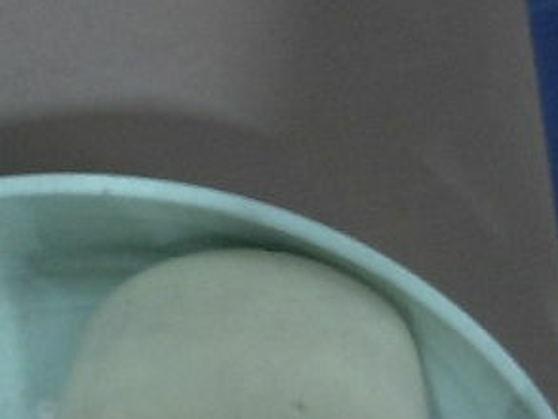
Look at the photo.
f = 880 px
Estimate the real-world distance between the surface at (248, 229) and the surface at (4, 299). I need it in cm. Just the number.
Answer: 4.8
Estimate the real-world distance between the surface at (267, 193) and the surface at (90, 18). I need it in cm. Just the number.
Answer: 4.5
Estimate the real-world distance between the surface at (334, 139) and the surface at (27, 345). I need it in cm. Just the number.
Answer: 6.8
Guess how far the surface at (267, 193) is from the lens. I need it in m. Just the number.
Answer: 0.164
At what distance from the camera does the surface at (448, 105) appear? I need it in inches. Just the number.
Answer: 6.4
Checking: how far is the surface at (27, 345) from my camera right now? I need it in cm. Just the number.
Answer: 16.2
